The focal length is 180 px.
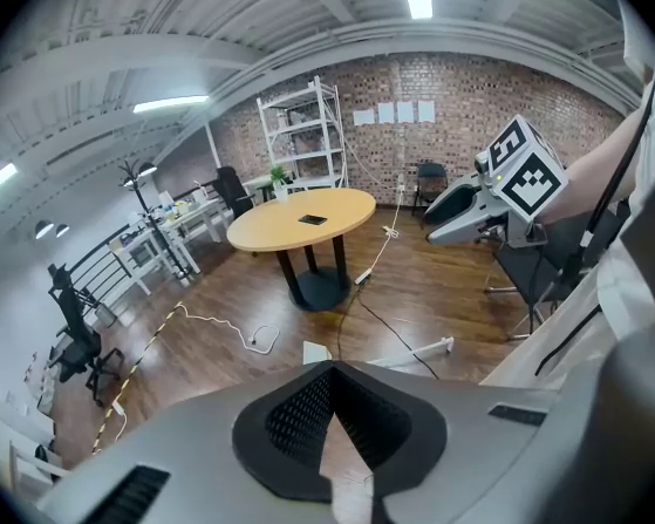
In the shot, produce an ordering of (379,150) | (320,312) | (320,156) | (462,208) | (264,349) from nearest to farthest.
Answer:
1. (462,208)
2. (264,349)
3. (320,312)
4. (379,150)
5. (320,156)

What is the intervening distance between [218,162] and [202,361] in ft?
14.620

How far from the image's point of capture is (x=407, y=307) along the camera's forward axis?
1.252m

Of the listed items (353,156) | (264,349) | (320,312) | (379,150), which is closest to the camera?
(264,349)

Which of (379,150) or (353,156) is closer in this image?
(379,150)

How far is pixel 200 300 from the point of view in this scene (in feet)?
5.450

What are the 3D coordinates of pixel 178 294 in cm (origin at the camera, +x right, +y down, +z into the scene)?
(-185.9, 39.2, 180.7)

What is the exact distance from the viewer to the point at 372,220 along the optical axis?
8.434 ft

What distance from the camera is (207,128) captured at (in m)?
3.120

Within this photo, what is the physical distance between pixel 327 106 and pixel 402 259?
2.486m

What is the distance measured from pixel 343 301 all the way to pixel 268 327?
633 mm

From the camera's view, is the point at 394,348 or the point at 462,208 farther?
the point at 394,348

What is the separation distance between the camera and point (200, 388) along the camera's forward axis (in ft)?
2.960

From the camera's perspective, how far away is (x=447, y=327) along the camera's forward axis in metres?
1.046

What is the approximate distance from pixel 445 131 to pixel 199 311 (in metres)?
3.795

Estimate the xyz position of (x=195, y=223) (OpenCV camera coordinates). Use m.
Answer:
(-3.207, -0.962, 3.683)

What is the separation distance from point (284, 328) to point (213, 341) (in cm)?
62.0

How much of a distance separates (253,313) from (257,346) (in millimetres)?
343

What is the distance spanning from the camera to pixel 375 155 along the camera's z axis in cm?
248.9

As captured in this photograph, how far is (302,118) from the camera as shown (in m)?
2.323

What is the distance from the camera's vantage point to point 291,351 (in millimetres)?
1110

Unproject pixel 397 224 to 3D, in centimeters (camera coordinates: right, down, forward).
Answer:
(99.5, -54.1, 237.8)

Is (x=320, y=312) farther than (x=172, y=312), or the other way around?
(x=172, y=312)
